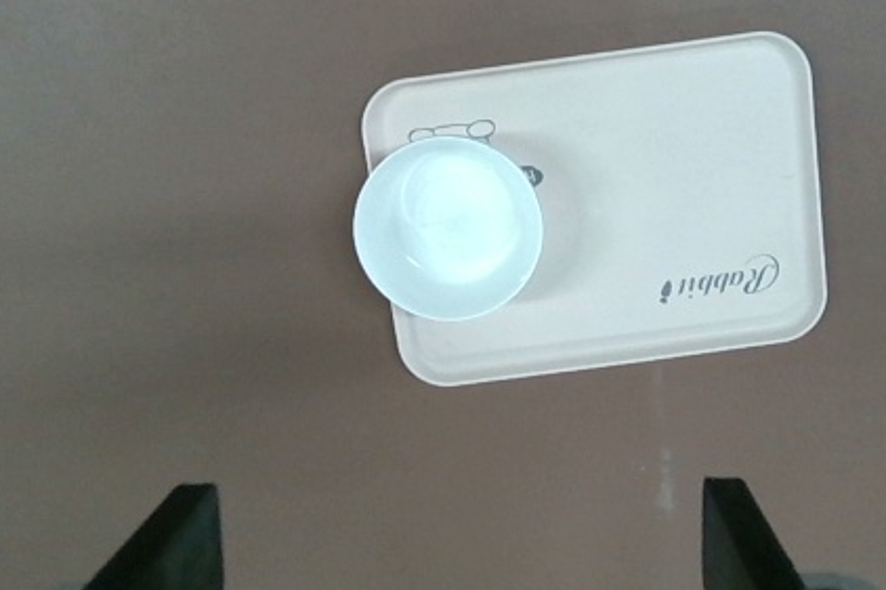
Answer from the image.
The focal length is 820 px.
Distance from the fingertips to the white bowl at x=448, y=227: 0.394 m.
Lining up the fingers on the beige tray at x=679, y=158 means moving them 0.122 m to the right and 0.047 m up.
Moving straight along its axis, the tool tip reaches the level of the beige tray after 0.406 m.
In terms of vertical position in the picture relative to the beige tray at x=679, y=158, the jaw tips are further down.
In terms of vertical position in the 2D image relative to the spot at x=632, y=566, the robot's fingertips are further up.
